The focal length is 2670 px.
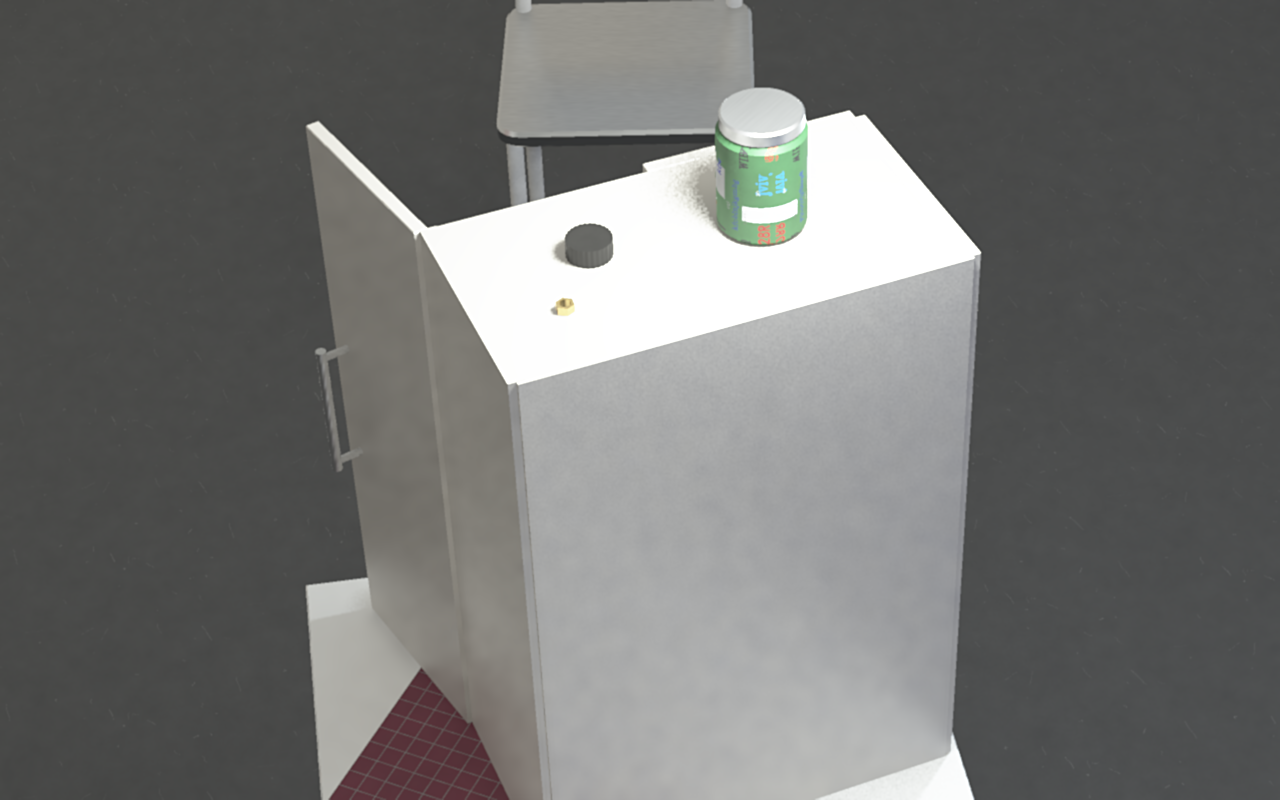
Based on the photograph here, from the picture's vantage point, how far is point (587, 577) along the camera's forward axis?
246.9 centimetres

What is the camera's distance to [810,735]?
273.0 cm

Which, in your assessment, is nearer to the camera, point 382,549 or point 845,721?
point 845,721

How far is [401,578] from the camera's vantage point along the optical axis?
2898mm

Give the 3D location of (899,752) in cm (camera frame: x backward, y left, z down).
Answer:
(-280.2, -27.2, 37.0)

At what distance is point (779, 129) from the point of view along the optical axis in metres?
2.360

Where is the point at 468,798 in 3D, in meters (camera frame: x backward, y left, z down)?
(-2.813, 0.181, 0.419)

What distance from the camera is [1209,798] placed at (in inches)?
155.12

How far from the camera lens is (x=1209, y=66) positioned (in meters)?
5.429

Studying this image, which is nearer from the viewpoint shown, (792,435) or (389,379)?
(792,435)

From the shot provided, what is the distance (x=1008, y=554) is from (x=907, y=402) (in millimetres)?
1911

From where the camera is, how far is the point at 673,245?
244.0 centimetres

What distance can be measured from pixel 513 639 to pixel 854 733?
407mm

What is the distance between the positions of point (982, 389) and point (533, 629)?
7.565 feet

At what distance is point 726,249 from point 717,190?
0.054 m

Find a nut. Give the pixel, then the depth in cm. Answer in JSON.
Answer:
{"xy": [565, 306], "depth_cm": 237.5}

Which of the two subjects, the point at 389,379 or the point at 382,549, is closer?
the point at 389,379

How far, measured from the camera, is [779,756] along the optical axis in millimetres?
2731
